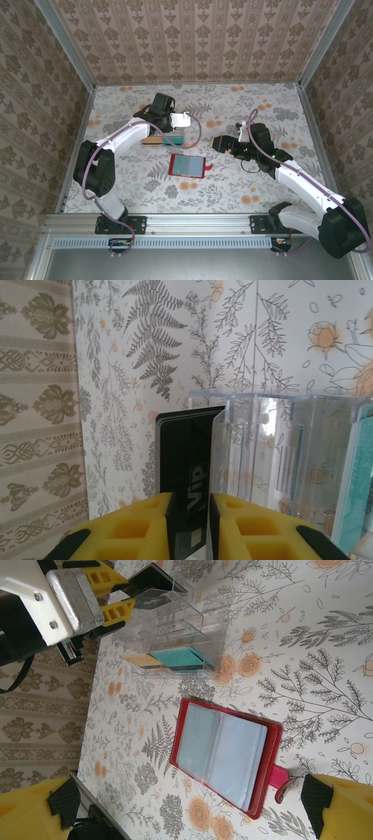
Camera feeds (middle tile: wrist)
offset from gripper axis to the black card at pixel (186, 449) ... left: 0.003 m / up: 0.007 m
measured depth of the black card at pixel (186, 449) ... 0.117 m
